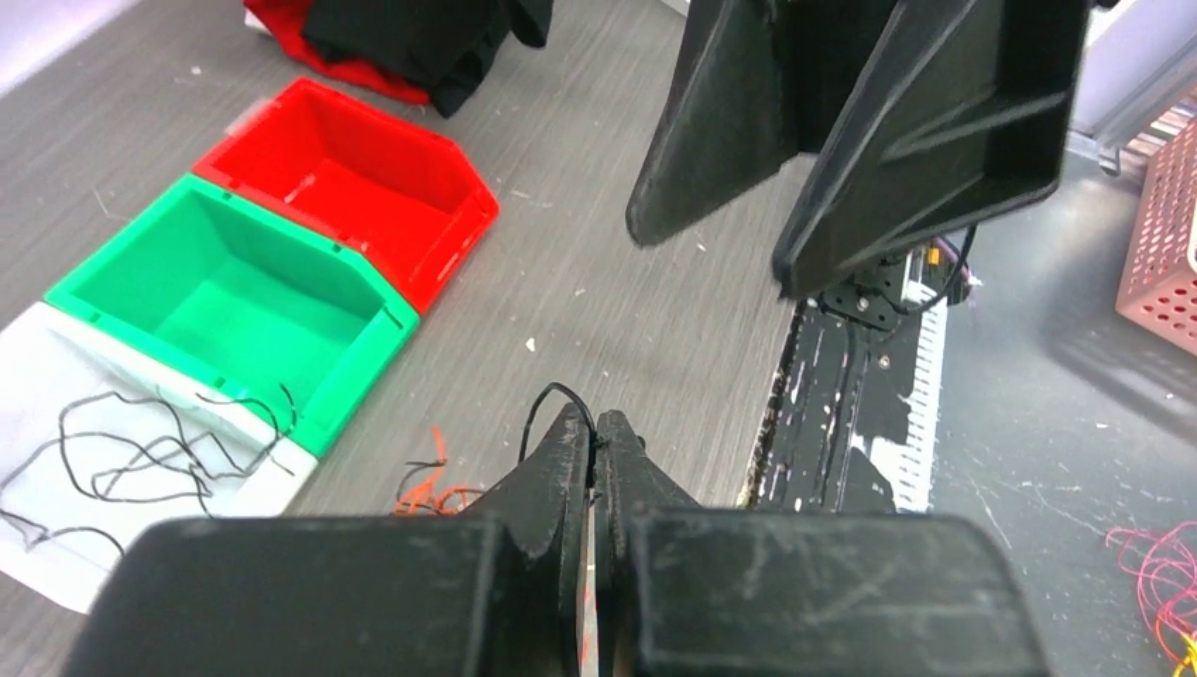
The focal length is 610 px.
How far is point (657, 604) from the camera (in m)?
0.03
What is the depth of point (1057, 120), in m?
0.14
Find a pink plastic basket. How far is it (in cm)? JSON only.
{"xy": [1158, 289], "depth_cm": 54.5}
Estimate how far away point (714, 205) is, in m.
0.19
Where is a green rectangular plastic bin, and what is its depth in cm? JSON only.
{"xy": [230, 292], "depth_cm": 46.4}
